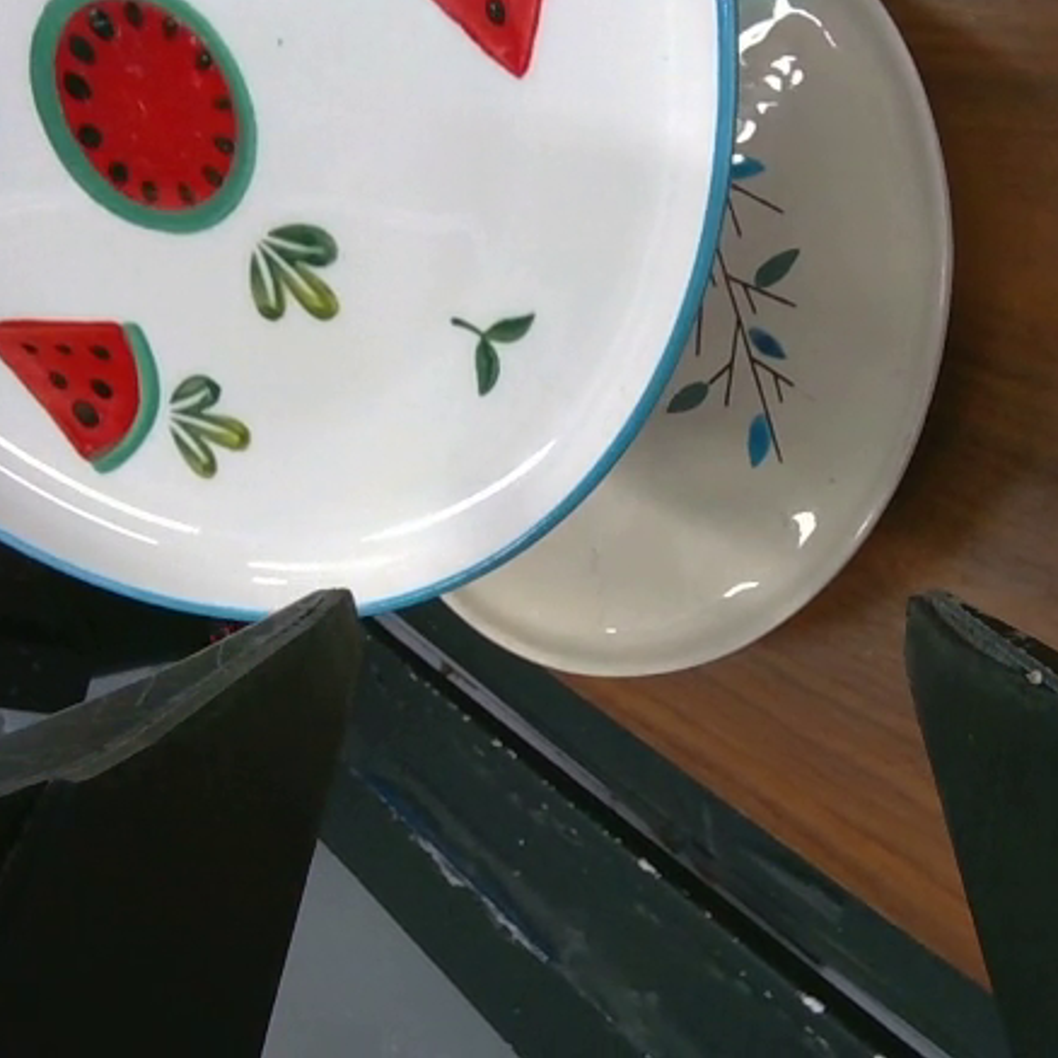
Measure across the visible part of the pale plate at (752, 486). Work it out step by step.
True span ≈ 17.0 cm
Opposite edges: (618, 674), (888, 20)
Span in the image = sqrt((888 - 618)^2 + (674 - 20)^2) = 708 px
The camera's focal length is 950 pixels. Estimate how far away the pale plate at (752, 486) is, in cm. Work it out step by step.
Distance from the camera = focal length * true span / span in the image = 950 * 17.0 / 708 = 22.8 cm
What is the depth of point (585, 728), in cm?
33.4
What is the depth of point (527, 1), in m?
0.136
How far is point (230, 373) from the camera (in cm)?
17.6
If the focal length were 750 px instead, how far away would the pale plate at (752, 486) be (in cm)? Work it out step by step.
Distance from the camera = focal length * true span / span in the image = 750 * 17.0 / 708 = 18.0 cm
